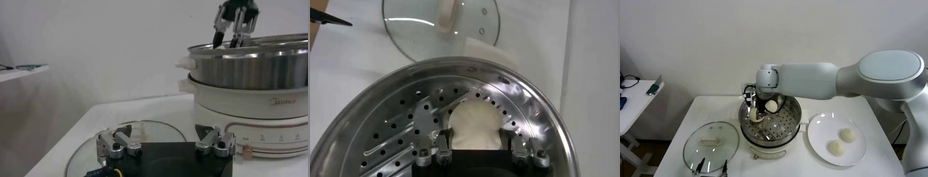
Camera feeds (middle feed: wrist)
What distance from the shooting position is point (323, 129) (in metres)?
0.348

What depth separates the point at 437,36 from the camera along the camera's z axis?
42.1 cm

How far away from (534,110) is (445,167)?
0.161 meters

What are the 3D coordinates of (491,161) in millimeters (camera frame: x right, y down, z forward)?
(23, 60, 145)

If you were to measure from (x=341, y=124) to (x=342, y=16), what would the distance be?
29.7 centimetres

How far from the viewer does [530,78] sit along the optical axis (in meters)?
0.462

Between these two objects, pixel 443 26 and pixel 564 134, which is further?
pixel 443 26

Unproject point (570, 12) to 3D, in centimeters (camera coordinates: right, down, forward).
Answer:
(32.2, -22.7, 52.5)

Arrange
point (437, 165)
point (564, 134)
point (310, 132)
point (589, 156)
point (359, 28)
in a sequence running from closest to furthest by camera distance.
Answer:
point (437, 165), point (564, 134), point (310, 132), point (359, 28), point (589, 156)

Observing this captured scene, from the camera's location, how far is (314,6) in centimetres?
38.6

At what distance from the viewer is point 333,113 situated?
35.5 cm

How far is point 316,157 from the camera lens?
17.8 cm

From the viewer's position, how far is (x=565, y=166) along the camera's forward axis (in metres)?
0.213

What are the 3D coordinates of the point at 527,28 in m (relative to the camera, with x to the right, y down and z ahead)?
(0.173, -0.164, 0.483)

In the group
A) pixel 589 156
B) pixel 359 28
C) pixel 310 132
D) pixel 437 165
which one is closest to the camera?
pixel 437 165

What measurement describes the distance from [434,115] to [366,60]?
0.227 metres

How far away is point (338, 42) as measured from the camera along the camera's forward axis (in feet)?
1.227

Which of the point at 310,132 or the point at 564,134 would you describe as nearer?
the point at 564,134

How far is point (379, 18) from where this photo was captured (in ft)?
1.309

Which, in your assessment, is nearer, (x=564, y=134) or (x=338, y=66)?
(x=564, y=134)

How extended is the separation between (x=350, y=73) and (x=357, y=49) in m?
0.053

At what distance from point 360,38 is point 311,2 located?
128 mm

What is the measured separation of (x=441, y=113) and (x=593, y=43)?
20.51 inches
